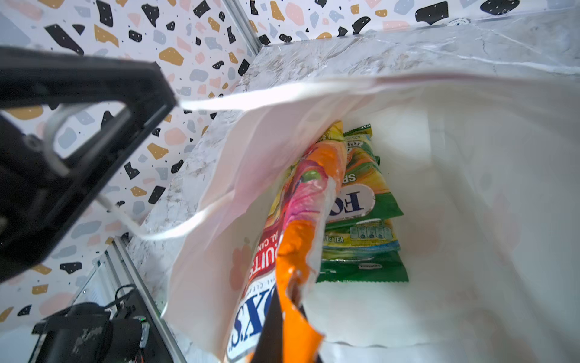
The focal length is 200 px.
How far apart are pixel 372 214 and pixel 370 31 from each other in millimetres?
502

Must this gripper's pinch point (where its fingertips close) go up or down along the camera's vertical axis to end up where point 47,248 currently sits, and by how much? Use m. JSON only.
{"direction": "up", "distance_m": 0.027}

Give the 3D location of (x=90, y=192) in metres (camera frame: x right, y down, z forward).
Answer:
(-0.074, 0.004, 0.077)

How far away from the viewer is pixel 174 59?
57.5 cm

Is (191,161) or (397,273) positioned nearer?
(397,273)

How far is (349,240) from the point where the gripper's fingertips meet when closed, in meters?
0.116

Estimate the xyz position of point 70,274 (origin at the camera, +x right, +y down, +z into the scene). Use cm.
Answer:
(-56.2, 22.9, 52.7)

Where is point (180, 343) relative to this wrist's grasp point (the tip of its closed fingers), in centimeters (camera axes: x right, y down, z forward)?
(-17.5, 20.6, 24.5)

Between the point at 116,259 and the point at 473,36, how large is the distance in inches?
35.17

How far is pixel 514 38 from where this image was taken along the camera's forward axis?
314mm

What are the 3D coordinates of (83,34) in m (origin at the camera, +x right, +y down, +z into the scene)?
(-0.441, -0.298, 0.440)

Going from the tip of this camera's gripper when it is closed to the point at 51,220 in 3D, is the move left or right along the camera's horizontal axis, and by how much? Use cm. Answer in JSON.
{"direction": "left", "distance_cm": 8.3}

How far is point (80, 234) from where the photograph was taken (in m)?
0.521

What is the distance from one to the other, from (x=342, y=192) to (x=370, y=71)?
0.326m

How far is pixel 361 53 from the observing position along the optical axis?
457 mm

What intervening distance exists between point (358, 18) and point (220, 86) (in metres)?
0.454

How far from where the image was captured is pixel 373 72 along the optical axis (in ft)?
1.366

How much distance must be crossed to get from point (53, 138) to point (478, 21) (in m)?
0.593

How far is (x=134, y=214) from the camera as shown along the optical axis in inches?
23.71

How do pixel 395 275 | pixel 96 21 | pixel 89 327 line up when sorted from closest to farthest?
1. pixel 395 275
2. pixel 89 327
3. pixel 96 21

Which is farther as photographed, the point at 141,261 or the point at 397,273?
the point at 141,261

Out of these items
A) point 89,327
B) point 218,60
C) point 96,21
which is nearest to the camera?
point 89,327

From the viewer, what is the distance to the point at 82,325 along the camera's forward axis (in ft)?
0.936

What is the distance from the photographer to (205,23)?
605mm

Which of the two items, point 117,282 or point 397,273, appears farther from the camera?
point 117,282

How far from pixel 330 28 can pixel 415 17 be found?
20.3 cm

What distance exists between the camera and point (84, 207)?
0.255 ft
